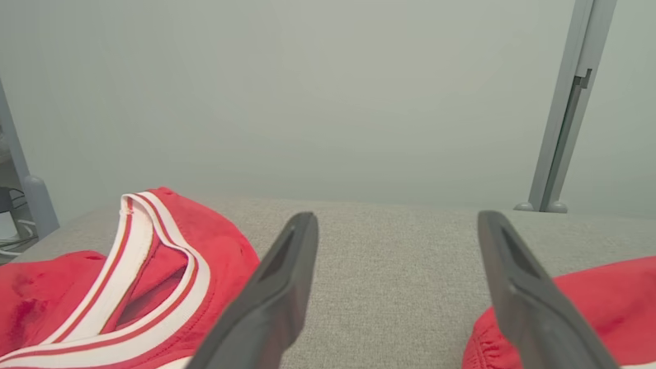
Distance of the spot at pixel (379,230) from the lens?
Approx. 16.5 inches.
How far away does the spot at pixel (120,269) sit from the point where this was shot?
Approx. 11.2 inches.
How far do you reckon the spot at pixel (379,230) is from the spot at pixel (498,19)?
Approx. 17.0 inches.
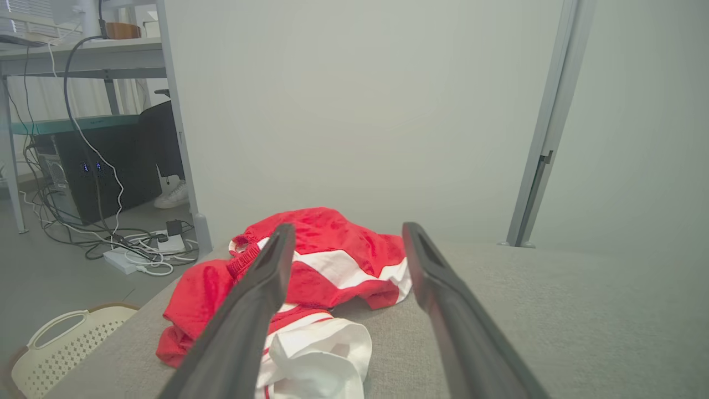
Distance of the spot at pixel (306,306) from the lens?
Approx. 10.8 inches.
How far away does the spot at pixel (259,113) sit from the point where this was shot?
Approx. 29.5 inches.
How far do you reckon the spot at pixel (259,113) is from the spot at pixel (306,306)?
Approx. 24.4 inches.
